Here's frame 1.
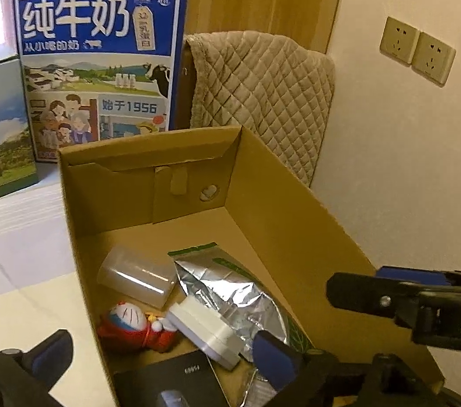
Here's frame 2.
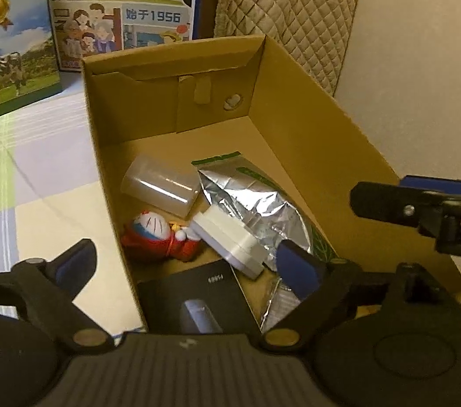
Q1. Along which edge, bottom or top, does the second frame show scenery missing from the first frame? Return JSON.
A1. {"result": "bottom"}

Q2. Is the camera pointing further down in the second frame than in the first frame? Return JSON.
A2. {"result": "yes"}

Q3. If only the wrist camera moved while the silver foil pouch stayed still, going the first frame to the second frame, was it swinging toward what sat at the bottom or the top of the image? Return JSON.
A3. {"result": "the bottom"}

